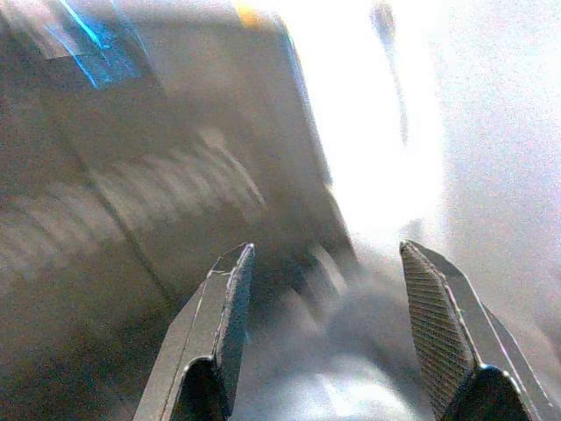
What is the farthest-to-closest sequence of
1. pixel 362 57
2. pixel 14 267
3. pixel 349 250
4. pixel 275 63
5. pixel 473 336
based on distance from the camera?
pixel 362 57
pixel 349 250
pixel 275 63
pixel 14 267
pixel 473 336

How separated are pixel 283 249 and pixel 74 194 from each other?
0.196m

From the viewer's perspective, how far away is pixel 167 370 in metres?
0.066

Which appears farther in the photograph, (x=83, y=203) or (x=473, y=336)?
(x=83, y=203)

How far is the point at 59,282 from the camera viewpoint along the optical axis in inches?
11.01

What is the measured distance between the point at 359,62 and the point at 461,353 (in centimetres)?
56.5

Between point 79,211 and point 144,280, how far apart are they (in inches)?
3.12

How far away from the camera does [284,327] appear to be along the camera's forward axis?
14.27 inches

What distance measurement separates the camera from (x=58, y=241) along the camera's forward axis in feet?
0.900

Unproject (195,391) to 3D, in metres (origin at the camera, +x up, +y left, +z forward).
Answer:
(-0.035, 0.017, 0.067)

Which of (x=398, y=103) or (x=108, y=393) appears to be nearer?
(x=108, y=393)

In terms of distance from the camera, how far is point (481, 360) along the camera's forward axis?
66 mm

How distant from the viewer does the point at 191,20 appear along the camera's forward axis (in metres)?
0.297

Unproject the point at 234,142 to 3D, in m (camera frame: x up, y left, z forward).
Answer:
(0.061, 0.046, 0.329)

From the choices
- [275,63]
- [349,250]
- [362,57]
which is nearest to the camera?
[275,63]

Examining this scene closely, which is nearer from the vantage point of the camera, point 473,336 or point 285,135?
point 473,336

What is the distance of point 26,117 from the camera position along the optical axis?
0.828 ft

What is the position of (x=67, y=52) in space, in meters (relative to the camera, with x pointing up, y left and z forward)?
(0.116, 0.161, 0.261)

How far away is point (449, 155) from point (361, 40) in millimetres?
245

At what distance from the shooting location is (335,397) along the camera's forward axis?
0.409m

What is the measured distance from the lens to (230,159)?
33.0cm

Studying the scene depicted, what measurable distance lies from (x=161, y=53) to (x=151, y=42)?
0.44 inches

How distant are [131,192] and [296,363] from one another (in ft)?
0.797
